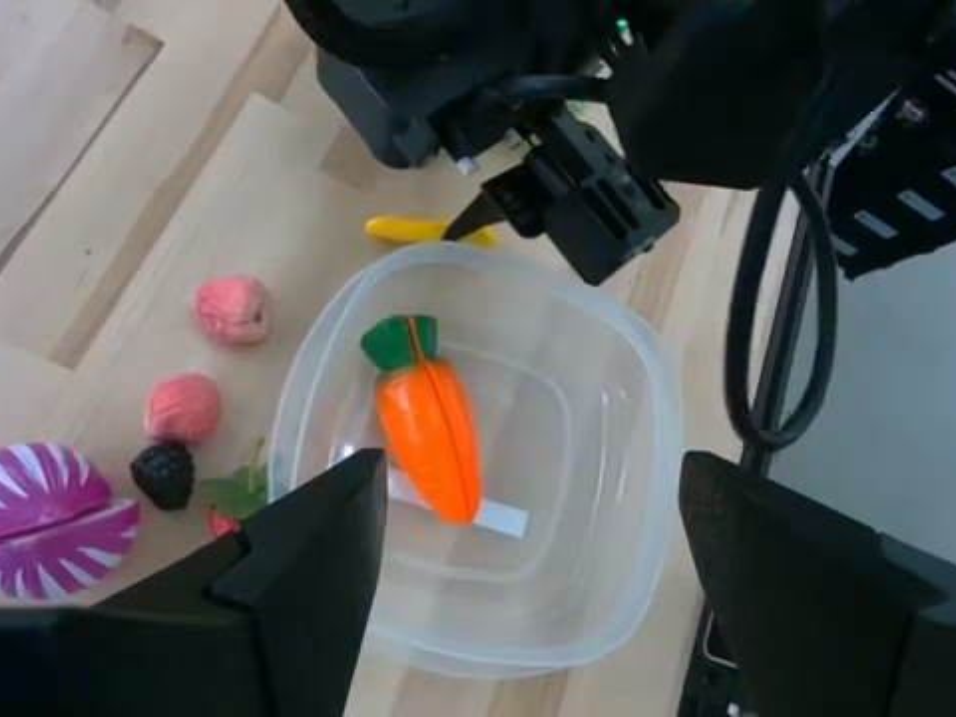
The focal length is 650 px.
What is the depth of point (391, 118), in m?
0.190
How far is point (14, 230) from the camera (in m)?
0.264
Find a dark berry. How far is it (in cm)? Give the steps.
Location: (164, 461)
Edges: (162, 443), (162, 508)
Size in pixels = 508 − 443 = 65 px
True size ≈ 2.6 cm
Depth = focal length × true size / size in pixels = 650 × 2.6 / 65 = 26.0 cm
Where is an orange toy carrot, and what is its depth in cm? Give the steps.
Location: (421, 399)
Edges: (393, 318), (461, 522)
Size in pixels = √((461 − 393)² + (522 − 318)²) = 215 px
True size ≈ 9.2 cm
Depth = focal length × true size / size in pixels = 650 × 9.2 / 215 = 27.8 cm
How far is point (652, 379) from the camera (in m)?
0.355
